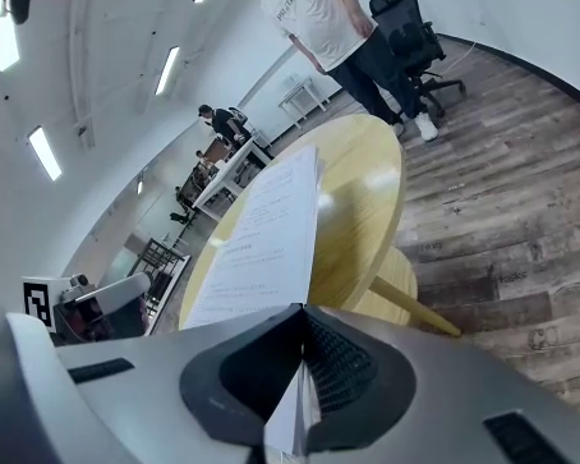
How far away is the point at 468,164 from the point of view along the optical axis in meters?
0.744

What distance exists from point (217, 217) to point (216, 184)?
2.333 feet

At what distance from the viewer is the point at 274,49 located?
2.934 m

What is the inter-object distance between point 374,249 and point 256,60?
4836 millimetres

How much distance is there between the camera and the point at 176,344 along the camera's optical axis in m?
0.073

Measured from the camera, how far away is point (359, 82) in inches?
38.44

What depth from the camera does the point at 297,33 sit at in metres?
0.821

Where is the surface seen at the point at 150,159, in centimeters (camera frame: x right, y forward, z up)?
(-320.6, 371.2, 157.1)

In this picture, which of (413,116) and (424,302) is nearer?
(424,302)

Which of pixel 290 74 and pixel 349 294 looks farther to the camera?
pixel 290 74

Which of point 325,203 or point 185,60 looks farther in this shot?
point 185,60

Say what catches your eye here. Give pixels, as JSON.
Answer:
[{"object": "office chair", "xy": [409, 22]}]

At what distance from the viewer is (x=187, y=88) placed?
4067mm

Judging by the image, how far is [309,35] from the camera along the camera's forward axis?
776mm

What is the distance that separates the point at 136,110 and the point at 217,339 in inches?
225.18

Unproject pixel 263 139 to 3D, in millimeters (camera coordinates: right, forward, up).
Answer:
(-753, 4977, 2532)

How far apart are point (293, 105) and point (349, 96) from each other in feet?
5.091

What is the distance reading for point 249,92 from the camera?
153.52 inches
